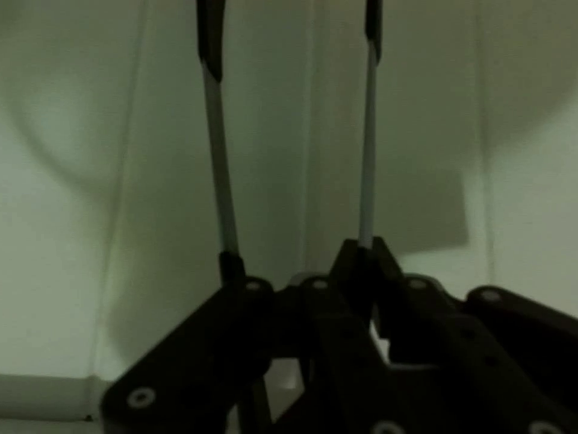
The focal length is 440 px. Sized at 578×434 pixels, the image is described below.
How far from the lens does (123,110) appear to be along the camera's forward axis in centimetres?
19.8

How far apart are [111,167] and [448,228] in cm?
15.4

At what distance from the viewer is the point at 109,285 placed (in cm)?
18.1

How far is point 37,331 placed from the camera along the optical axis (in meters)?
0.174

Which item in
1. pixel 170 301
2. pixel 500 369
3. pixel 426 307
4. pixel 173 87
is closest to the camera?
pixel 500 369

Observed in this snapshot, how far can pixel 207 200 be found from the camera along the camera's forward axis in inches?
7.65

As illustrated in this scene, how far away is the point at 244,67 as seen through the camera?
21.0cm

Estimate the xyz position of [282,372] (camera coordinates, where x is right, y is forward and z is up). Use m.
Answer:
(-0.002, 0.123, -0.043)

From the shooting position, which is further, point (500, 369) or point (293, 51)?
point (293, 51)

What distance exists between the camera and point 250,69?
210 millimetres

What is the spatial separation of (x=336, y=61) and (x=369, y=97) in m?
0.024

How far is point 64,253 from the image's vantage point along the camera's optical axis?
0.182 metres

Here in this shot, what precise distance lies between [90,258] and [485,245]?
0.574ft

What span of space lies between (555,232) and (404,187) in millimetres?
74

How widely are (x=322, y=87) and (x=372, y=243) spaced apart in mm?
89

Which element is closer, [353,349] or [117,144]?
[353,349]

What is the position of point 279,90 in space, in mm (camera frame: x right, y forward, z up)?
(-5, 210, 60)

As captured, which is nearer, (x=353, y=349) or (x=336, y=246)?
(x=353, y=349)

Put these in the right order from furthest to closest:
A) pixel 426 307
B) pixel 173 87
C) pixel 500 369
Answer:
pixel 173 87, pixel 426 307, pixel 500 369

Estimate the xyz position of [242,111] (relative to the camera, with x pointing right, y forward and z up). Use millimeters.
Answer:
(-22, 205, 49)

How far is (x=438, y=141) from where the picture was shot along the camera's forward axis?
214mm

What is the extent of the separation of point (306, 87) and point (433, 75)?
0.211ft

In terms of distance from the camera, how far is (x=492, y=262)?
8.05 inches
